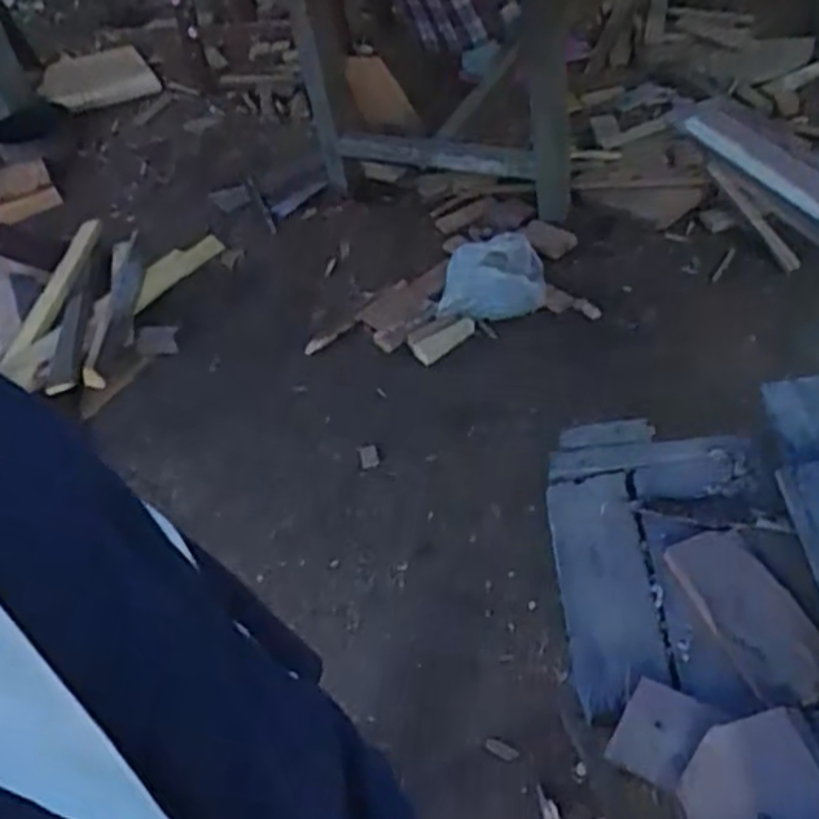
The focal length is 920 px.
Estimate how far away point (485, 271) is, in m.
1.685
